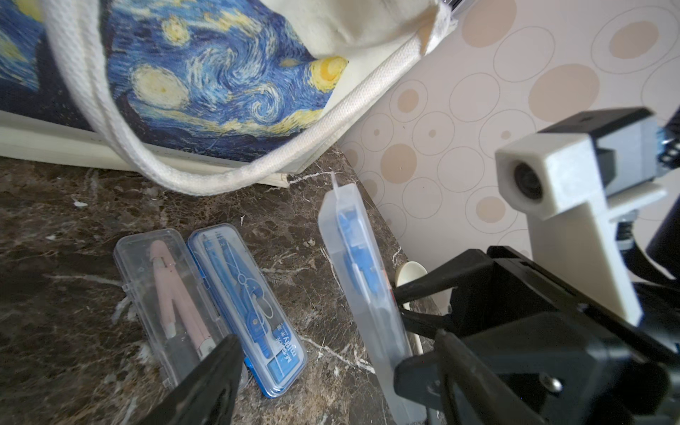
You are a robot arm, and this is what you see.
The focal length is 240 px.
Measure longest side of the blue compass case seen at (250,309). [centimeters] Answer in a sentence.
Based on the photo, the length of the blue compass case seen at (250,309) is estimated at 15.7 centimeters.
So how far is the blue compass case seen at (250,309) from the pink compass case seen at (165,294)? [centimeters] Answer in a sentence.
The real-world distance between the blue compass case seen at (250,309) and the pink compass case seen at (165,294) is approximately 6.8 centimeters.
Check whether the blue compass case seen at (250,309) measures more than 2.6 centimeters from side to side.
Yep.
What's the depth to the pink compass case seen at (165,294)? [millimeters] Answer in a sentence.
The pink compass case seen at (165,294) lies at roughly 184 millimeters from the camera.
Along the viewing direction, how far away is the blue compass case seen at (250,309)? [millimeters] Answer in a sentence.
Measured from the camera, the blue compass case seen at (250,309) is 220 millimeters away.
